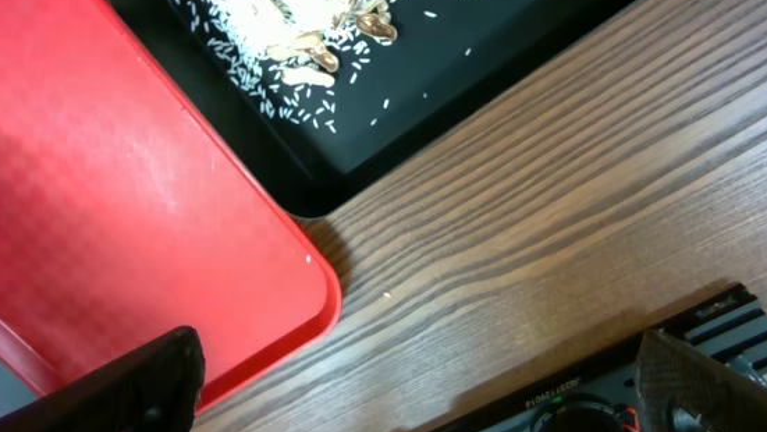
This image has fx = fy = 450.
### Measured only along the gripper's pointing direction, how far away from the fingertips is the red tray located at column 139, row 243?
approximately 0.221 meters

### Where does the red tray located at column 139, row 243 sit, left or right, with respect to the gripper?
left

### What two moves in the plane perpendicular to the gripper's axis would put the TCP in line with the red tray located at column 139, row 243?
left 0.216 meters and down 0.113 meters

